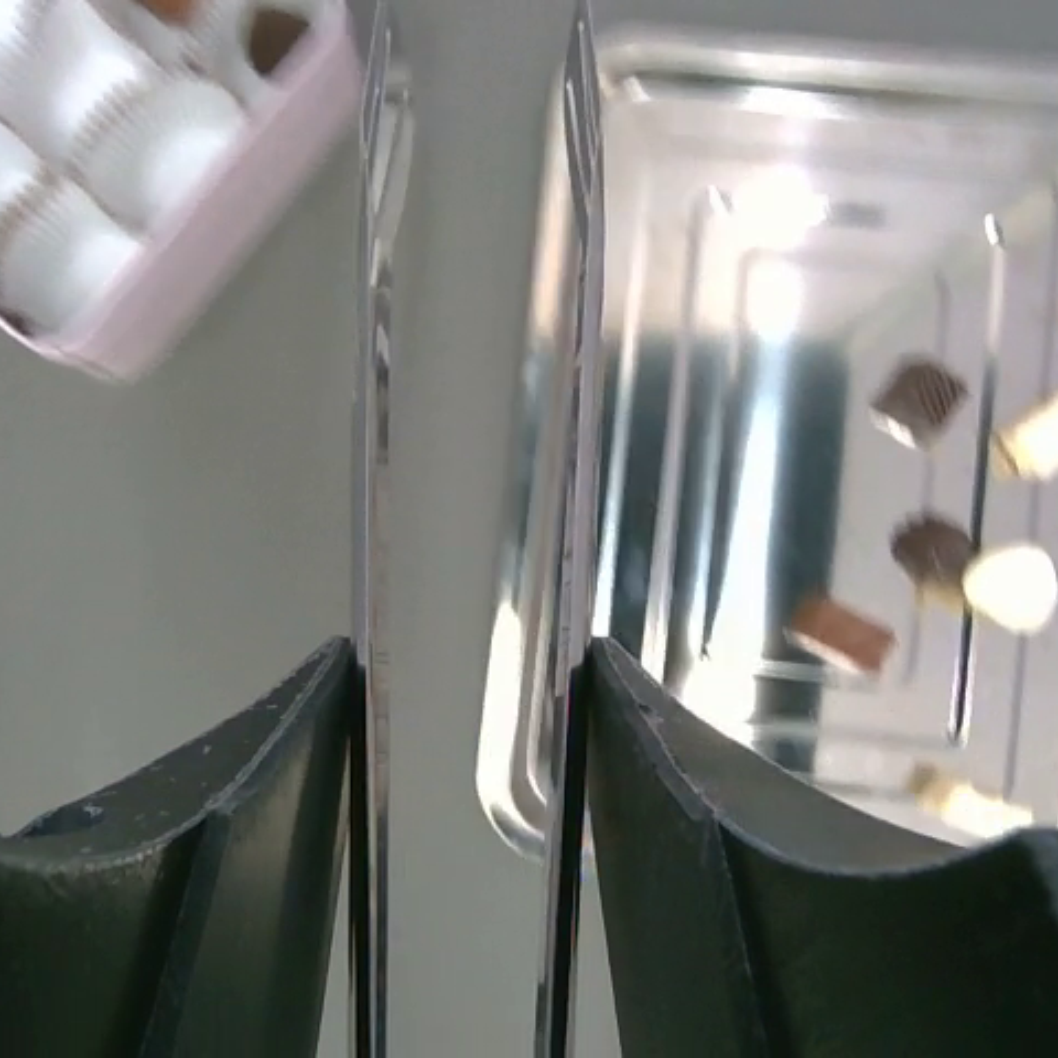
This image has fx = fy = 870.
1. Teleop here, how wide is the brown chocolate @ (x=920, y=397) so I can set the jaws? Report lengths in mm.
Just about 29 millimeters.
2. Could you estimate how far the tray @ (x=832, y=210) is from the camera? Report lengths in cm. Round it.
That's 37 centimeters.
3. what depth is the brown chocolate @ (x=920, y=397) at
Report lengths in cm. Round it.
Looks like 36 centimeters.
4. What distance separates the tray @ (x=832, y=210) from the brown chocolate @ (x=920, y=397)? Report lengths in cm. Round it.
It comes to 9 centimeters.
